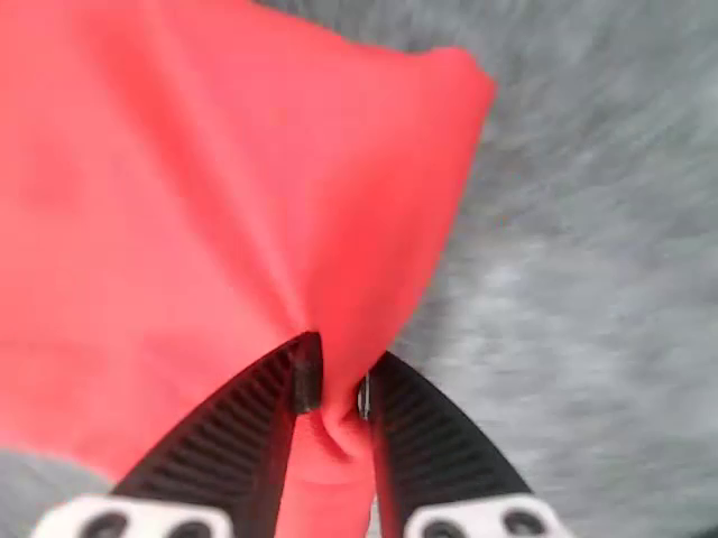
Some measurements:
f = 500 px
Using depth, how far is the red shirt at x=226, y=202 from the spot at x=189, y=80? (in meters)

Approximately 0.029 m.

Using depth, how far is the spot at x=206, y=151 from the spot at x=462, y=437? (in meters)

Approximately 0.086 m.

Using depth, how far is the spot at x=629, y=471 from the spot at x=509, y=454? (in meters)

Approximately 0.047 m.

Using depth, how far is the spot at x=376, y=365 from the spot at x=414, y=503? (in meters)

Approximately 0.047 m.

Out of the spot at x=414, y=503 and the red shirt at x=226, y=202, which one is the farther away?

The red shirt at x=226, y=202 is the more distant one.

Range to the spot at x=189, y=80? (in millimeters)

It's about 112 mm away.

